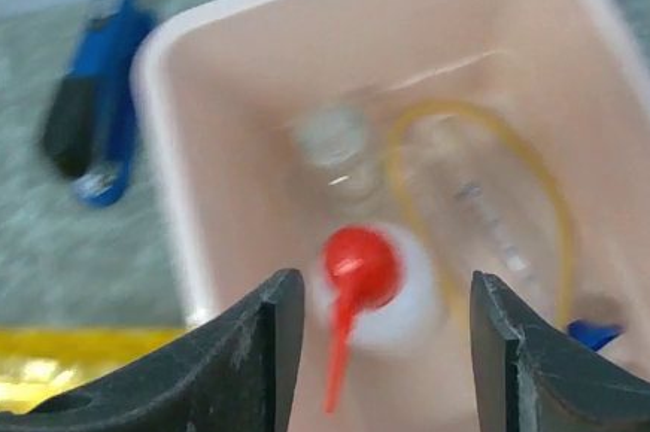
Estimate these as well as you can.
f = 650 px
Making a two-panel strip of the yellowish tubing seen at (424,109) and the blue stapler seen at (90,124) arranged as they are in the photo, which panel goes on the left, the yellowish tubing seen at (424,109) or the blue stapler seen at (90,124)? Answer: the blue stapler
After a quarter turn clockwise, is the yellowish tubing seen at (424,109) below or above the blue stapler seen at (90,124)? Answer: below
